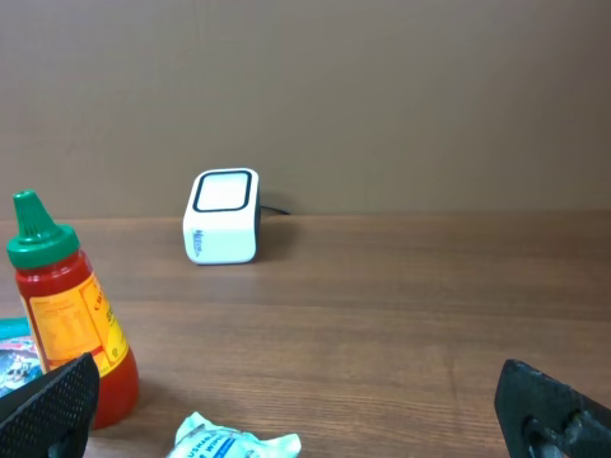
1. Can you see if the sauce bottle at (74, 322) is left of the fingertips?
yes
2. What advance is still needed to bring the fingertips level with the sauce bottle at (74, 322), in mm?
145
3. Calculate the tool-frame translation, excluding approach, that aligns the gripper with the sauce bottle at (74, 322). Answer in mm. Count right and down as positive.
(-147, 97)
